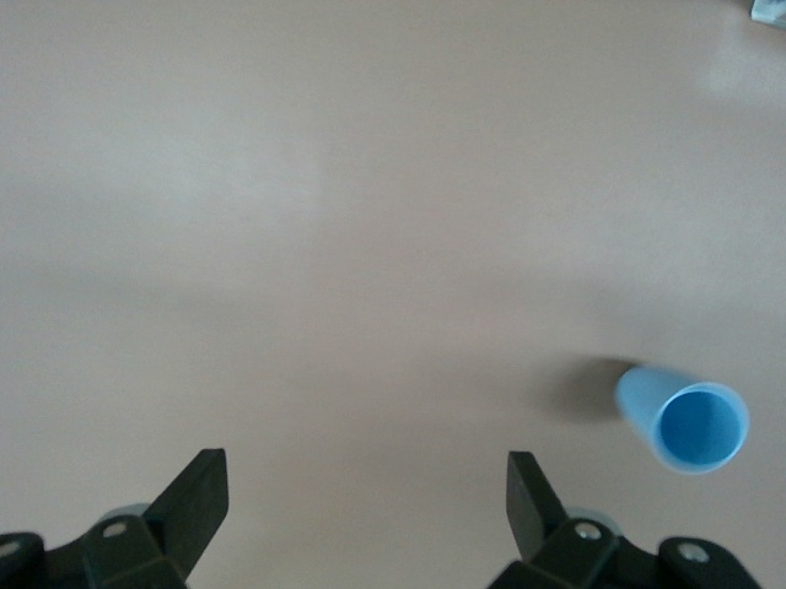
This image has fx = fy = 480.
How far does the blue cup at (x=692, y=420) lie from the point of view of this shot?
About 44.3 centimeters
What width must the gripper clear to close on the blue cup at (x=692, y=420)?
About 7.8 centimeters
